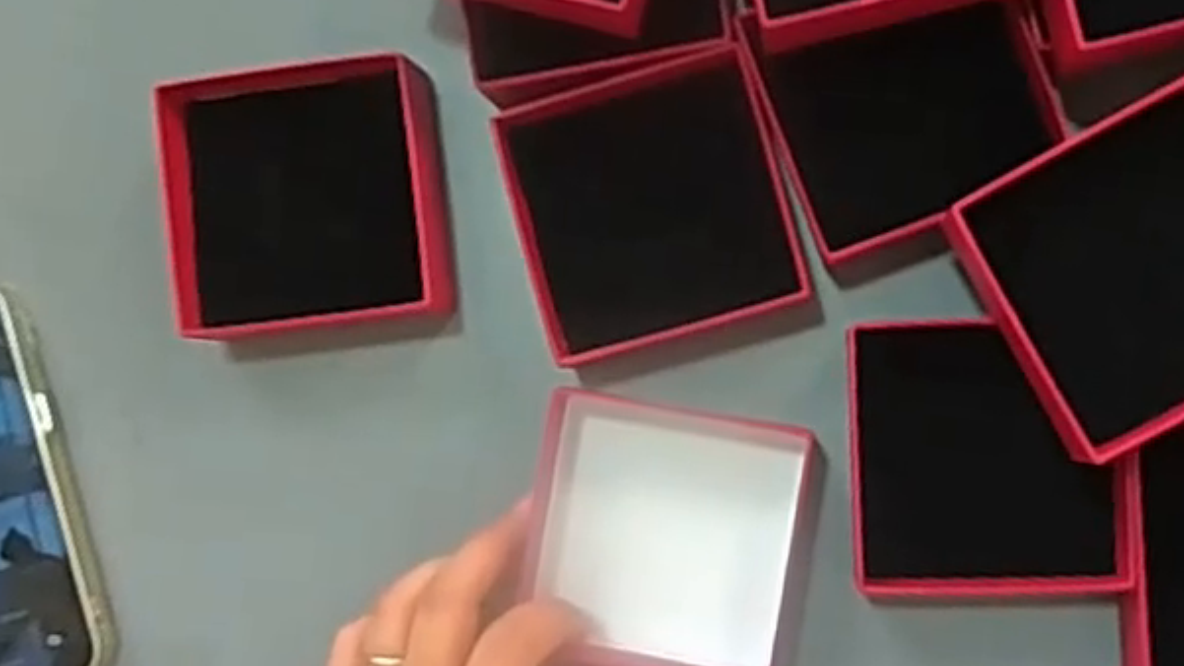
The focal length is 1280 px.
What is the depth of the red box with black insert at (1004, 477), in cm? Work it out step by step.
Edges: (983, 320), (983, 602)
Physical size ≈ 9.3 cm
Size in the image = 602 - 320 = 282 px
Depth = focal length × physical size / size in the image = 1280 × 9.3 / 282 = 42.2 cm
